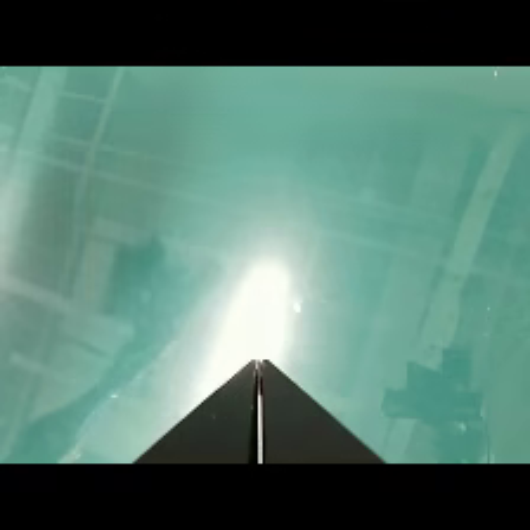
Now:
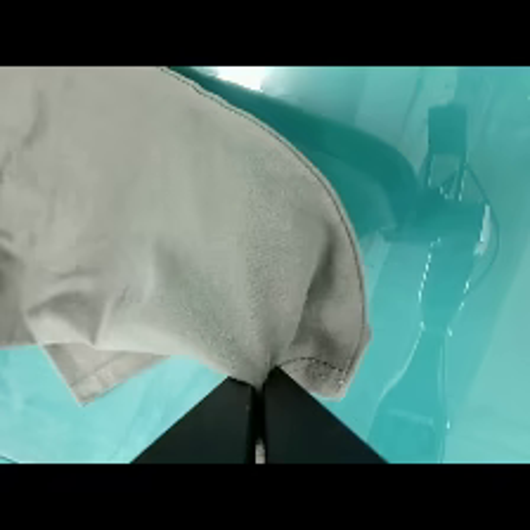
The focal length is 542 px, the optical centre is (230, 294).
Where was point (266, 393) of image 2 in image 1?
on the gripper
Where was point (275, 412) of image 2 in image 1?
on the gripper
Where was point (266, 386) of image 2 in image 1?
on the gripper
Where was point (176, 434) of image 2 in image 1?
on the gripper
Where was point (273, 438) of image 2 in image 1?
on the gripper
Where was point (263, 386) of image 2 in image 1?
on the gripper
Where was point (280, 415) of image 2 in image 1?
on the gripper
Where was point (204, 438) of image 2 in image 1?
on the gripper
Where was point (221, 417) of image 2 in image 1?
on the gripper
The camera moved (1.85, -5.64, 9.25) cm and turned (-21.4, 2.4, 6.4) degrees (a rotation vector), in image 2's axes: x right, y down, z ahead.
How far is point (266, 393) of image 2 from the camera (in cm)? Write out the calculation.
Same point in image 1: it moves with the camera, so can't triangulate
Depth by eye ≈ 14.2 cm
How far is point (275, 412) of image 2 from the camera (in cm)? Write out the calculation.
Same point in image 1: it moves with the camera, so can't triangulate
Depth by eye ≈ 13.1 cm
